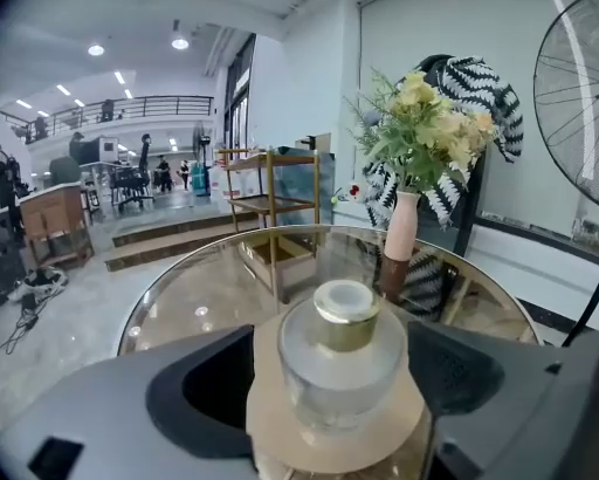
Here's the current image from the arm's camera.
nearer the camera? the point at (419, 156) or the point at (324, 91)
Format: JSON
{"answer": "point at (419, 156)"}
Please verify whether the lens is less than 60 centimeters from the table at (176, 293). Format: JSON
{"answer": true}
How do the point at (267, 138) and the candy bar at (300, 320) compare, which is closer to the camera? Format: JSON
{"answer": null}
